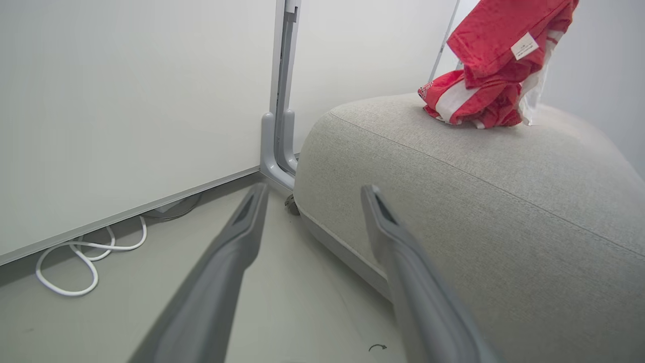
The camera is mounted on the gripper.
Q: Camera distance of the surface at column 450, row 232 in millimeters? No need to be exact. Say it as you would aloud.
A: Three hundred twenty millimetres.
Q: Camera distance of the surface at column 563, row 64 in millimeters? No need to be exact. Say it as you would aloud.
A: Nine hundred seventy-five millimetres.
Q: Camera distance of the surface at column 219, row 191 in millimeters? No need to be exact. Say it as you would aloud.
A: Seven hundred twenty-nine millimetres.
Q: Camera distance of the surface at column 572, row 226 in millimeters? No need to be exact. Say it as you would aloud.
A: Two hundred fifty-four millimetres.
Q: Camera distance of the surface at column 585, row 260 in millimeters? No need to be exact. Say it as you would aloud.
A: Two hundred forty millimetres.
Q: Camera distance of the surface at column 317, row 80 in millimeters? No need to be exact. Say it as you would aloud.
A: Seven hundred sixty-two millimetres.
